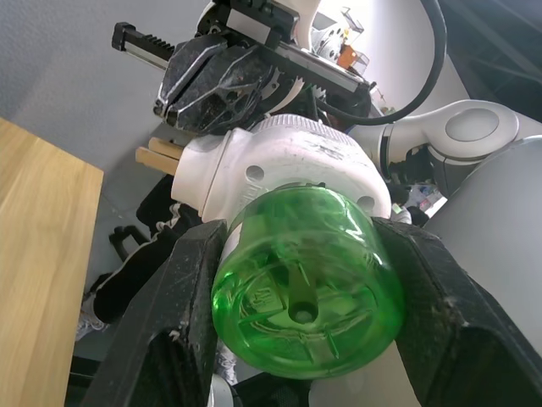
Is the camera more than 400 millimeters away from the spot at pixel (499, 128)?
no
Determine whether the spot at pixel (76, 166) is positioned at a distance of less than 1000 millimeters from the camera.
yes
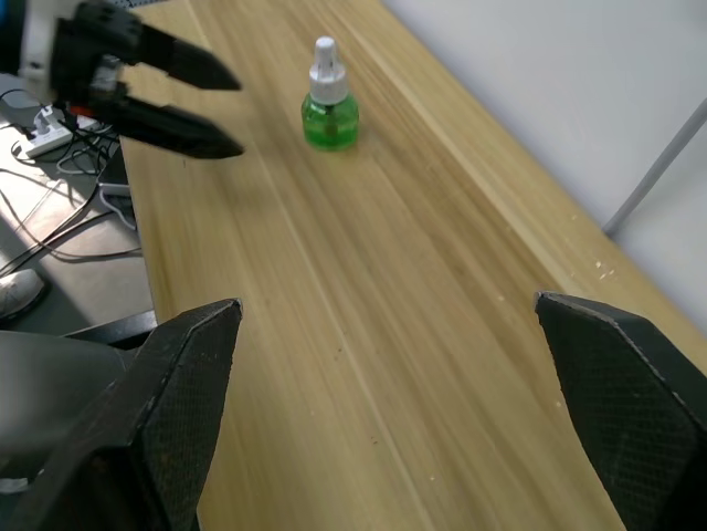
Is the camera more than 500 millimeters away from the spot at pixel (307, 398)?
no
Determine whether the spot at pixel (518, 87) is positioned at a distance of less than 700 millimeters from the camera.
yes
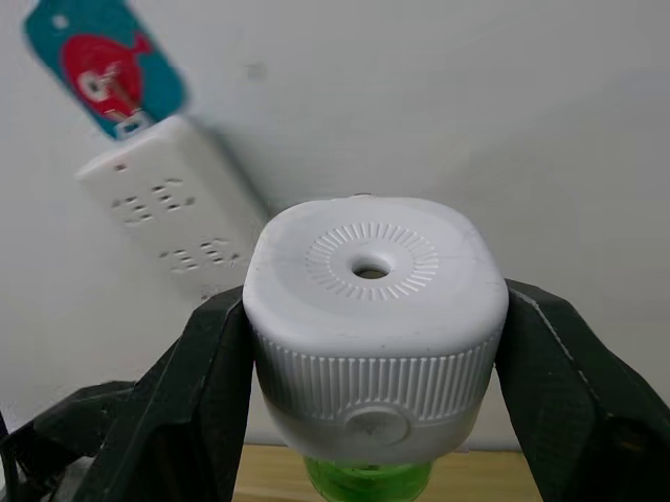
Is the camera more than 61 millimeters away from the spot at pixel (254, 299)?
yes
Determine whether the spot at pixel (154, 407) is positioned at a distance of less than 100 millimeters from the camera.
yes
